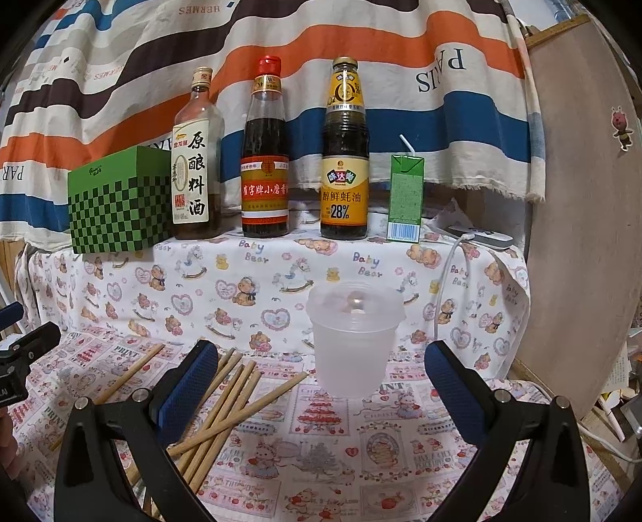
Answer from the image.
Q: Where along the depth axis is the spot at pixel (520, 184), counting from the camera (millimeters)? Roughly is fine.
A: 244 millimetres.
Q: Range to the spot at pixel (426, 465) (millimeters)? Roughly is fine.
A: 135 millimetres.
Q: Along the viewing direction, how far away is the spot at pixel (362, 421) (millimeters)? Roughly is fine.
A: 195 millimetres.
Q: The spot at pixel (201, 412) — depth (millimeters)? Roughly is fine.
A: 192 millimetres.
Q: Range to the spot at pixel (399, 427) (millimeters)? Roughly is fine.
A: 183 millimetres.
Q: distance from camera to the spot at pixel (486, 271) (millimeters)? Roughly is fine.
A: 281 millimetres.
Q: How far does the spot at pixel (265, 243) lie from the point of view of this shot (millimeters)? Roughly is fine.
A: 280 millimetres.
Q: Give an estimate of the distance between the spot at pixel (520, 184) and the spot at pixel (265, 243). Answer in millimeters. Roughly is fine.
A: 347 millimetres.
